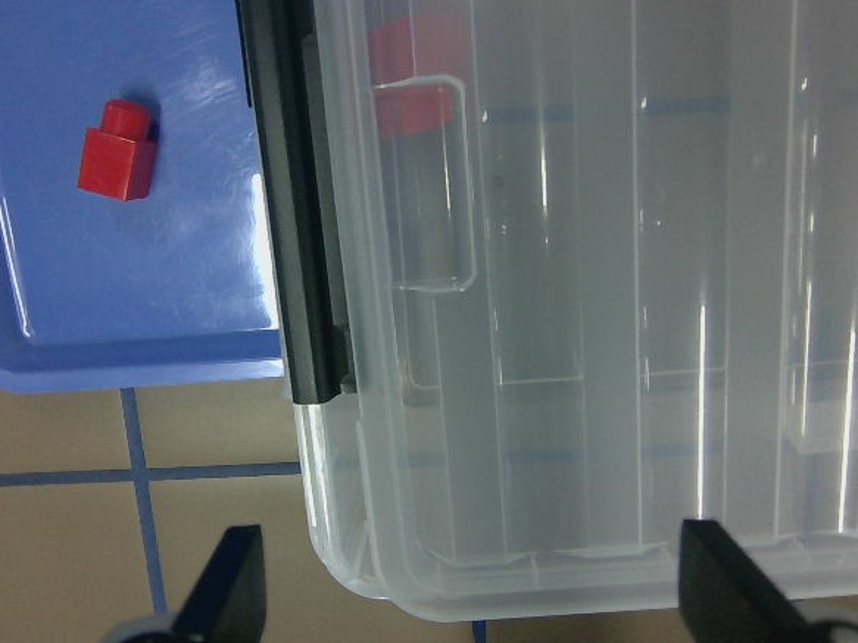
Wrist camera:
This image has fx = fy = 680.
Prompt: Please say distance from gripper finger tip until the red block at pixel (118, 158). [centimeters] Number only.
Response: 34.1

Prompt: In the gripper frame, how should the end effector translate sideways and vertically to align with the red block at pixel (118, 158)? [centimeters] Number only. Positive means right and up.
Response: -19.2, 10.9

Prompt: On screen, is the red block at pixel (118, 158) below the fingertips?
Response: no

